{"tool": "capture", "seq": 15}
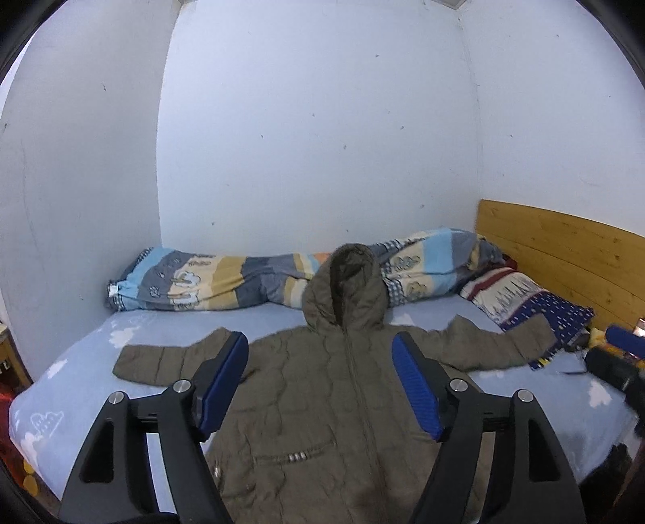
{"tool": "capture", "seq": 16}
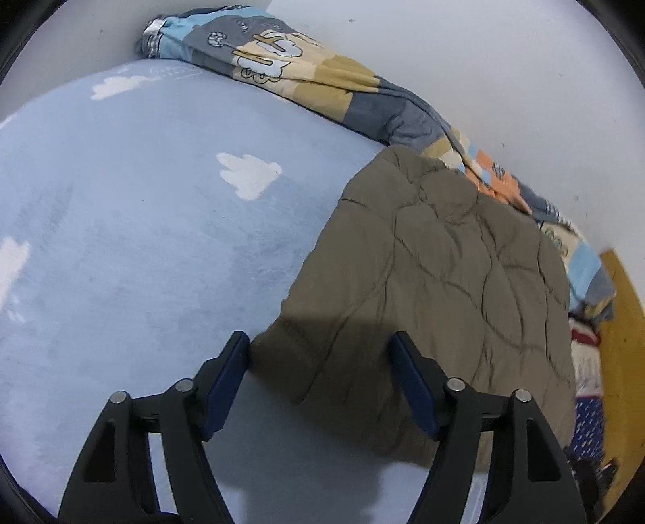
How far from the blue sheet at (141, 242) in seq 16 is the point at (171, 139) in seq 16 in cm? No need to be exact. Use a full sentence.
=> The 3D distance between the point at (171, 139) in seq 16 and the blue sheet at (141, 242) in seq 16 comes to 16 cm.
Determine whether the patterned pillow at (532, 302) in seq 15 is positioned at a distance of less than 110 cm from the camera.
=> yes
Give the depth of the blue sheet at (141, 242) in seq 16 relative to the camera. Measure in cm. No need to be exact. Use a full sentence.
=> The distance between the lens and the blue sheet at (141, 242) in seq 16 is 16 cm.
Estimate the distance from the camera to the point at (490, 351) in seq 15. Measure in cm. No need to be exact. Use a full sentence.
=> Relative to the camera, the point at (490, 351) in seq 15 sits at a depth of 51 cm.
